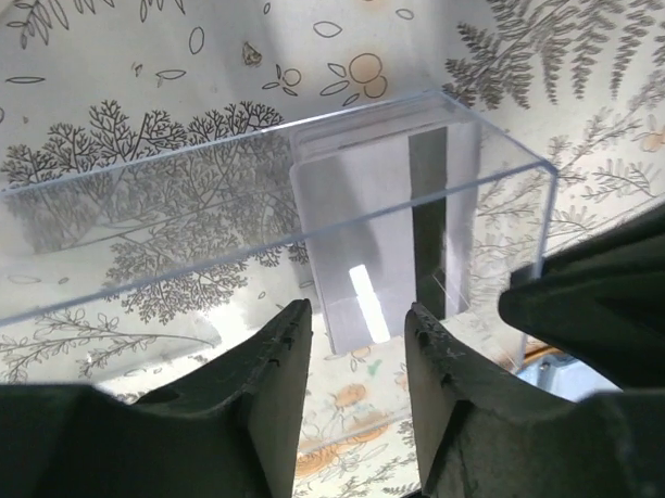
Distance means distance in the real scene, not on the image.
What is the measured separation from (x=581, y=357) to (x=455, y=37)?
112mm

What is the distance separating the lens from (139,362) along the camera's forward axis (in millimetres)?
199

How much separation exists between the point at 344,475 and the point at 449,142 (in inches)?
9.87

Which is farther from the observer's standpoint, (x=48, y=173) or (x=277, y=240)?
(x=277, y=240)

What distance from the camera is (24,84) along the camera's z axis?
130 millimetres

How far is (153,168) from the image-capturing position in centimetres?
15.3

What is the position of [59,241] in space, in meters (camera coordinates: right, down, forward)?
(-0.089, -0.002, 0.158)

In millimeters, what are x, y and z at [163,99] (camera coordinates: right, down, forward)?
(-50, -44, 142)

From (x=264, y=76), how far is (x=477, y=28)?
7.4cm

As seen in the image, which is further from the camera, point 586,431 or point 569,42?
point 569,42

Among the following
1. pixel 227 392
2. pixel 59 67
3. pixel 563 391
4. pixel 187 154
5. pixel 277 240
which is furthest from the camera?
pixel 563 391

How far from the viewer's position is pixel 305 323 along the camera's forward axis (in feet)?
0.429

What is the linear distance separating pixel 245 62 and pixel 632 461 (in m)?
0.140

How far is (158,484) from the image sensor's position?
0.049 meters

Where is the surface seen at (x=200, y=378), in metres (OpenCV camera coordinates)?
(-0.024, 0.023, 0.085)

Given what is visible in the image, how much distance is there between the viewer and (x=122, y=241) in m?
0.164

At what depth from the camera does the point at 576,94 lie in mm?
181

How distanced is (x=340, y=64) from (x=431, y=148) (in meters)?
0.040

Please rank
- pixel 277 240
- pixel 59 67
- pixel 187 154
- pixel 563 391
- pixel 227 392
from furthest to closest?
pixel 563 391 → pixel 277 240 → pixel 187 154 → pixel 59 67 → pixel 227 392

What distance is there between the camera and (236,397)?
0.237ft

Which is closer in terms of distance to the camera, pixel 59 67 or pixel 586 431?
pixel 586 431

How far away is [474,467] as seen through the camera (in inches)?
2.29

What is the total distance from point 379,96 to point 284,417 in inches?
4.32
